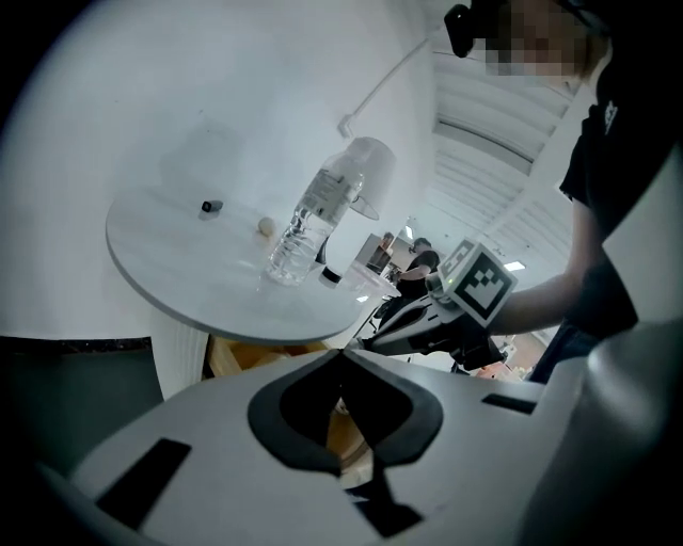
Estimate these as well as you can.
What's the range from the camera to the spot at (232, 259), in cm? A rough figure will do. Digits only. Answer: 20
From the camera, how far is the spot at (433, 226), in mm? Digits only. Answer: 4193
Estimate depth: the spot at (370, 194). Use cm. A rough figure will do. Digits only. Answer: 36
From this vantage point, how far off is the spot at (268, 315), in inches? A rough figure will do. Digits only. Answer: 6
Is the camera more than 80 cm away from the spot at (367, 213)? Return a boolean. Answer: False
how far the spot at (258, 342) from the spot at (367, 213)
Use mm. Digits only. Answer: 508
